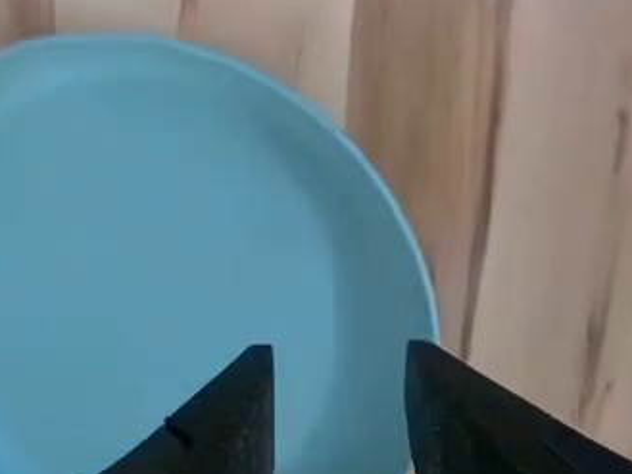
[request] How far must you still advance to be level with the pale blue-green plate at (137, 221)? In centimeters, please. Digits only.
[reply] 9.9
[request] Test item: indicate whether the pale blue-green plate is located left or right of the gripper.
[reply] left
